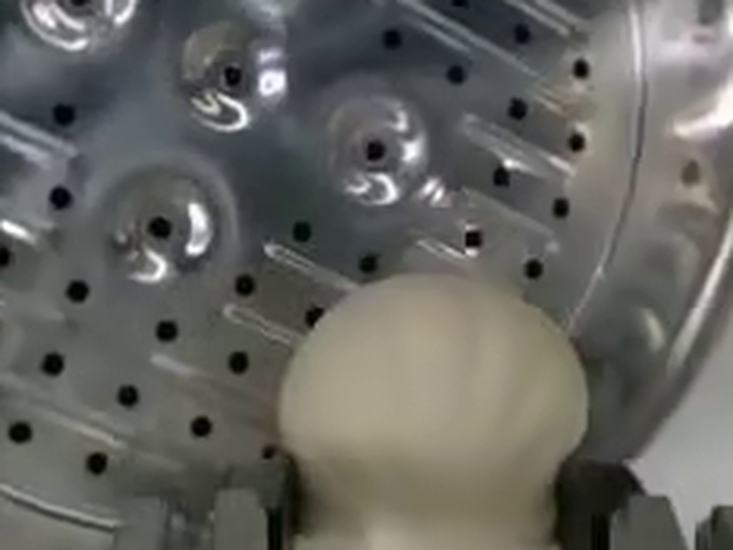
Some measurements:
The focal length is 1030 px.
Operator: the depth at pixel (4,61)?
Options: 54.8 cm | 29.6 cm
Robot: 29.6 cm
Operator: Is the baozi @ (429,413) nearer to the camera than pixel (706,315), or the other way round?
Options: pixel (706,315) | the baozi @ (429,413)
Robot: the baozi @ (429,413)
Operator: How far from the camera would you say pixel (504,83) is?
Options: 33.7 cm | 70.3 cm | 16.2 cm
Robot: 33.7 cm
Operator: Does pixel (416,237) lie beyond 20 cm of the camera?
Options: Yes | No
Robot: Yes
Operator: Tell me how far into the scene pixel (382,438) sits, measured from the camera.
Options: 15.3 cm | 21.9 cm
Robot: 21.9 cm
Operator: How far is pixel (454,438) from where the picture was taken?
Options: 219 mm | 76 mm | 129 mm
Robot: 219 mm
